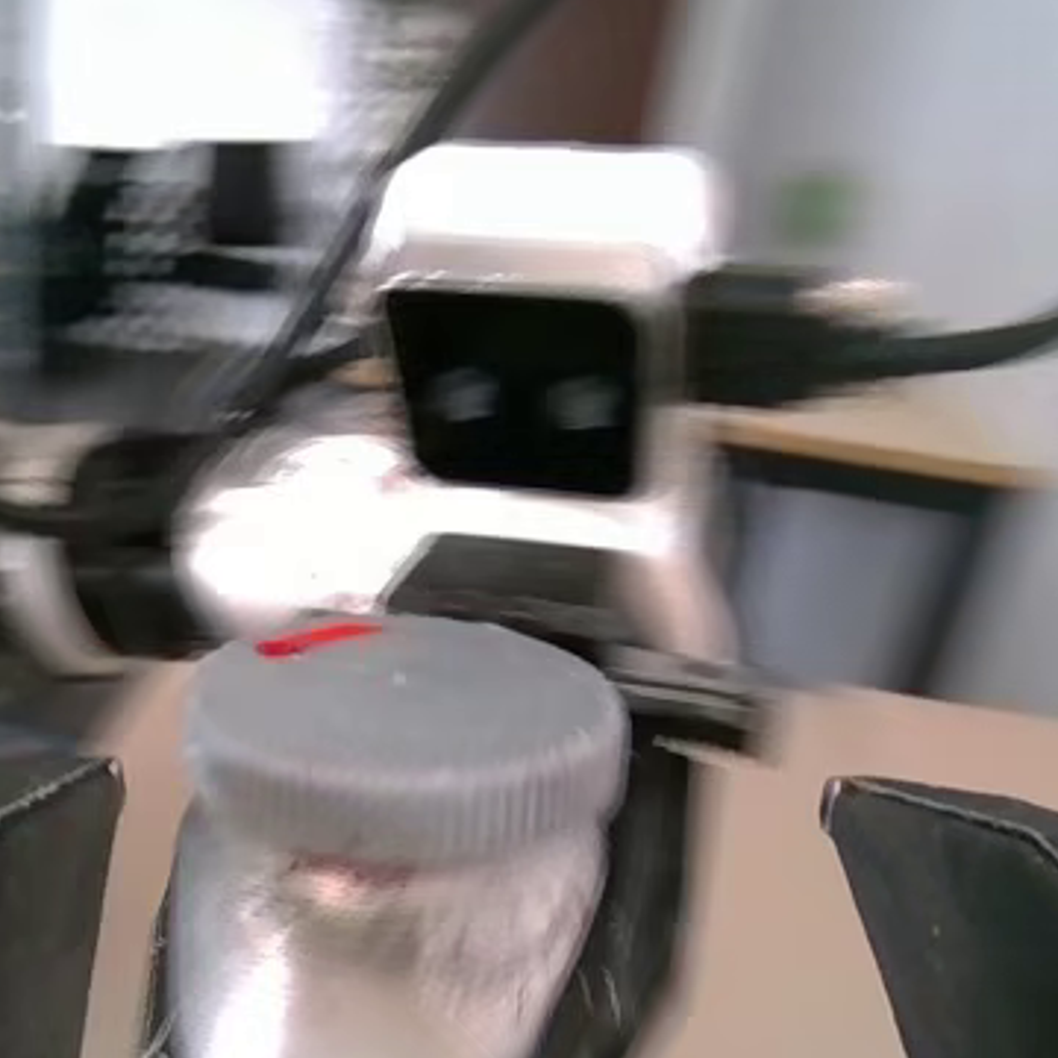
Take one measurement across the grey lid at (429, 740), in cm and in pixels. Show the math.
Actual span ≈ 4.1 cm
Edge pixels: (186, 740), (624, 740)
Span in pixels = 624 - 186 = 438 px
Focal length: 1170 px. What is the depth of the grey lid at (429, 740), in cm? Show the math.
Depth = focal length * actual span / span in pixels = 1170 * 4.1 / 438 = 11.0 cm
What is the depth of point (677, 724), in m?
0.166
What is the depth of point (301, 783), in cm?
10.0
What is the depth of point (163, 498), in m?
0.278
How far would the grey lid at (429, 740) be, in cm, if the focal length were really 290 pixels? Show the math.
Depth = focal length * actual span / span in pixels = 290 * 4.1 / 438 = 2.7 cm
